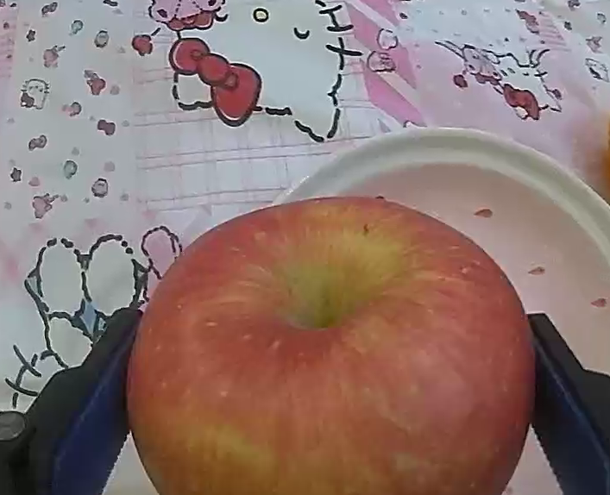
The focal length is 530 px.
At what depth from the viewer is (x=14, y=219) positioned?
0.219 m

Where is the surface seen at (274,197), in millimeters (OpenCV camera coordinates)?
(-14, -23, 238)

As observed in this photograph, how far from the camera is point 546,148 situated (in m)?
0.258

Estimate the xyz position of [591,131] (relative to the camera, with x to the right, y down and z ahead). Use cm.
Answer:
(16.4, -6.3, 26.8)

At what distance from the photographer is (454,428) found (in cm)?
7.5

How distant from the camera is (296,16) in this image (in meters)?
0.271

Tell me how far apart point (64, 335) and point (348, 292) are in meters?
0.162

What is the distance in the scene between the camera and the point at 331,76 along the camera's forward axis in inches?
10.32

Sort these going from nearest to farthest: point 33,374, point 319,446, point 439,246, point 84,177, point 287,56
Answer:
1. point 319,446
2. point 439,246
3. point 33,374
4. point 84,177
5. point 287,56

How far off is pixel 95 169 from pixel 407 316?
19.2cm

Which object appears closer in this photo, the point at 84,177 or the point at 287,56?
the point at 84,177

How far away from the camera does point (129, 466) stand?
187mm

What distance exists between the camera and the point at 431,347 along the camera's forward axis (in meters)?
0.079

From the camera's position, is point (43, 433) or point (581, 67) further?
point (581, 67)

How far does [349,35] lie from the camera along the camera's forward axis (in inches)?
10.59

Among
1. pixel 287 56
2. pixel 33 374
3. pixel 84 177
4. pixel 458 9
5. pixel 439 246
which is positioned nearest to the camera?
pixel 439 246

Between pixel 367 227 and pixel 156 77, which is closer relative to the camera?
pixel 367 227

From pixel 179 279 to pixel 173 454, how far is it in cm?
3.3

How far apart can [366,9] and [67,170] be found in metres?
0.181

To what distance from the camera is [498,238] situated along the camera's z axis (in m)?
0.245

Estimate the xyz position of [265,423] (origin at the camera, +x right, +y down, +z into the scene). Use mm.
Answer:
(-6, 26, 74)

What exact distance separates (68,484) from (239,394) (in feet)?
0.104

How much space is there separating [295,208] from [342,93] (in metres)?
0.168
